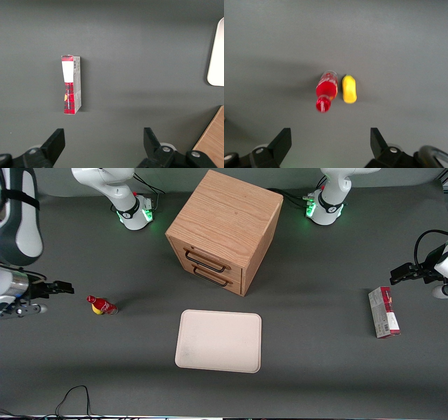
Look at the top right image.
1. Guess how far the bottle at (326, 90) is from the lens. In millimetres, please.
Around 284 millimetres.
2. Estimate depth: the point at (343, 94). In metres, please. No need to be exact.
Depth: 0.39 metres.
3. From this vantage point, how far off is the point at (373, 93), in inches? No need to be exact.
Roughly 17 inches.
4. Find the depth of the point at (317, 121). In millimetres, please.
Looks like 468 millimetres.
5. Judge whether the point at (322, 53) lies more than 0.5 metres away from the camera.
No.
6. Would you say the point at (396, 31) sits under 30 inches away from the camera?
Yes.
